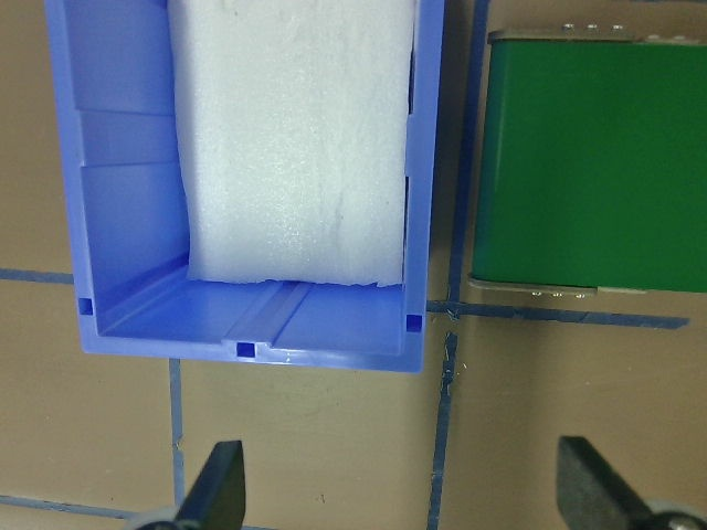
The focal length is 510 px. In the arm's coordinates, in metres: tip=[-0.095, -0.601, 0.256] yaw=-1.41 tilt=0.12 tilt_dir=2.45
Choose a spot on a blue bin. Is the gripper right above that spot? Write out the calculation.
Blue bin: pixel (140, 308)
Spot straight below the gripper: (400, 326)
Offset right in the picture ~ -0.174 m
Offset up in the picture ~ -0.002 m
Picture right, in the arm's axes = (cos(yaw), sin(yaw)) = (cos(-1.41), sin(-1.41)) = (0.160, -0.987)
Picture up, in the arm's axes = (-sin(yaw), cos(yaw)) = (0.987, 0.160)
Move = offset right * picture right + offset up * picture up = -0.174 * (0.160, -0.987) + (-0.002) * (0.987, 0.160) = (-0.030, 0.171) m
Goal = tip + move = (-0.095, -0.601) + (-0.030, 0.171) = (-0.125, -0.430) m
Distance to move = sqrt((-0.030)**2 + 0.171**2) = 0.174 m
Lined up (within 0.02 m)? 0.174 >= 0.02, so no
